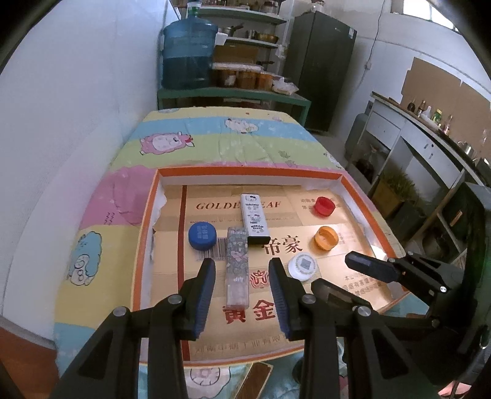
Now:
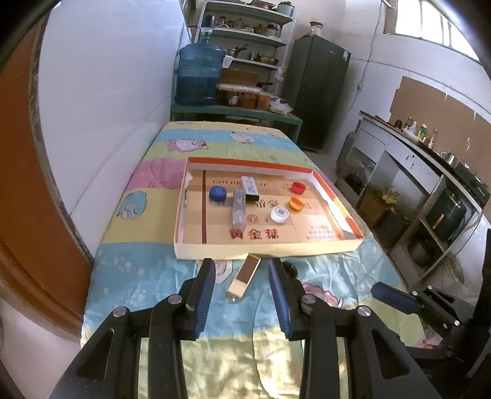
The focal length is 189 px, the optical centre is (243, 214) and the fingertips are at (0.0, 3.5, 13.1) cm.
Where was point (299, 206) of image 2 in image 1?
[329, 242]
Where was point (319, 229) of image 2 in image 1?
[355, 278]
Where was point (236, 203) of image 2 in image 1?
[232, 260]
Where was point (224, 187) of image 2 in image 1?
[213, 222]
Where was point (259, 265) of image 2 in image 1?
[271, 374]
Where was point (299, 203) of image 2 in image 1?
[329, 238]
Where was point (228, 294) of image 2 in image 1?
out of view
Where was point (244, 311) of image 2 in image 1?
out of view
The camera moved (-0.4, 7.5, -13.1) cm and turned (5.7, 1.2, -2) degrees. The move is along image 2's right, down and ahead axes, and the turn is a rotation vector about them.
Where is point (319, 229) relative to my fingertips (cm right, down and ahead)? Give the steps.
Same point in image 1: (355, 278)
Lens distortion: too large to triangulate
Depth ≈ 31.6 cm
Right of the camera ≈ 13.5 cm
Down from the camera ≈ 2.6 cm
Offset = (right, down, depth) - fingertips = (13.5, 2.6, 31.6) - (0.0, 3.5, 13.1) = (13.5, -0.9, 18.5) cm
Would closing now pinch that exact spot? no
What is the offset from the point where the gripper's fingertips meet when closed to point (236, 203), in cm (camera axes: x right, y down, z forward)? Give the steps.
Same point in image 1: (232, 260)
Lens distortion: small
Without the rotation = (232, 260) rotated by (-5.7, -1.2, 2) degrees = (226, 280)
Parallax in y = 280 - 203 = 77 px
Pixels from centre = 280 - 214 = 66 px
Depth = (focal length · move down - pixels from centre · move ahead) / parallax = (189 · 7.5 - 66 · (-13.1)) / 77 = (1417.5 - (-864.6)) / 77 = 2282.1 / 77 = 29.6 cm
Right of the camera = (x - centre x) · depth / focal length = (236 - 243) · 29.6 / 189 = -1.1 cm
Down from the camera = (y - centre y) · depth / focal length = (203 - 214) · 29.6 / 189 = -1.7 cm
Offset = (right, down, depth) - fingertips = (-1.1, -1.7, 29.6) - (0.0, 3.5, 13.1) = (-1.1, -5.2, 16.5) cm
Would closing now pinch that exact spot? no
